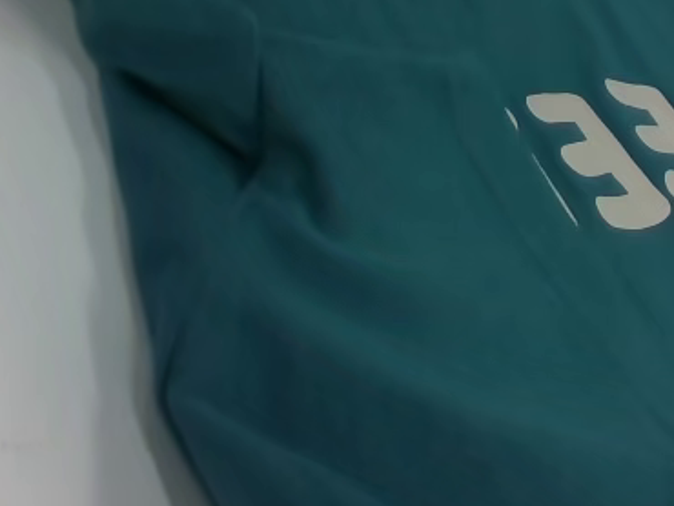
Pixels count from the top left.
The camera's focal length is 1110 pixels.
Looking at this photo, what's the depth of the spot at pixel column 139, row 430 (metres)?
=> 0.219
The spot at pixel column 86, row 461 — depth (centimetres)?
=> 21.1
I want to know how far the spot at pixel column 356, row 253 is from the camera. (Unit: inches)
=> 10.1
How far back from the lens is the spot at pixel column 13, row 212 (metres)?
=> 0.236
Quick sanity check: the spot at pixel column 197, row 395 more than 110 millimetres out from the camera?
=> Yes.
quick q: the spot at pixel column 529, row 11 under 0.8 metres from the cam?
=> Yes.
